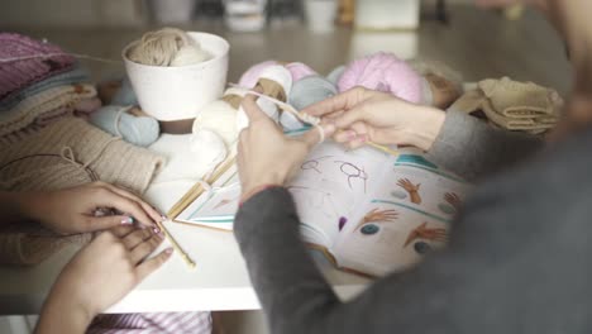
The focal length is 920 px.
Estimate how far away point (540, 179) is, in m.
0.81
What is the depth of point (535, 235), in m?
0.82
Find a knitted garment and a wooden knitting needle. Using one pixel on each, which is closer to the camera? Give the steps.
Knitted garment: pixel (514, 105), depth: about 142.5 cm
Wooden knitting needle: pixel (313, 119), depth: about 129.2 cm
Depths: 129.2 < 142.5
Closer: wooden knitting needle
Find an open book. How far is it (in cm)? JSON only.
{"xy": [357, 206], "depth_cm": 122.2}
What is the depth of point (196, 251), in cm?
116.9
